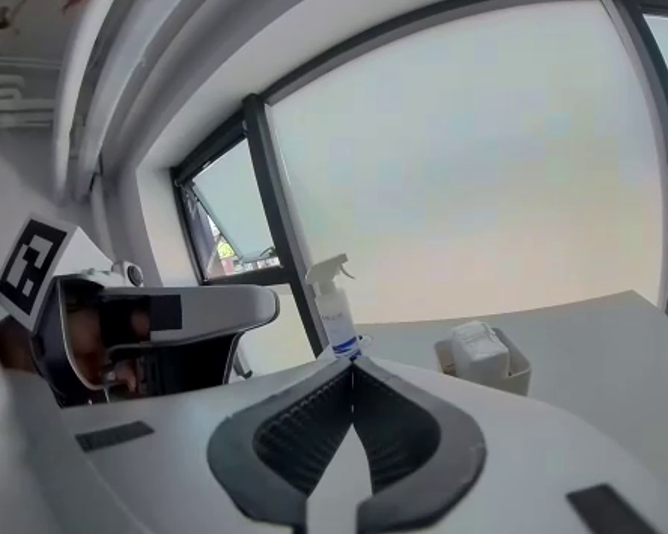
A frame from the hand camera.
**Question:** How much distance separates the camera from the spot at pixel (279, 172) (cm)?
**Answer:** 101.2 centimeters

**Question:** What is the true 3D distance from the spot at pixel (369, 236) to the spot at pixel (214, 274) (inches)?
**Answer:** 48.6 inches

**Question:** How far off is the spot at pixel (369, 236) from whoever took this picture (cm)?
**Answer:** 94.4 centimeters

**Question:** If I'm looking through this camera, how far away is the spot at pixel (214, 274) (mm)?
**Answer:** 1598 millimeters

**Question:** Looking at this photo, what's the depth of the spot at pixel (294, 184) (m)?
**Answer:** 1.045 meters

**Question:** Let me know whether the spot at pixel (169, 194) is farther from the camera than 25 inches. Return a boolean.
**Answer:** true

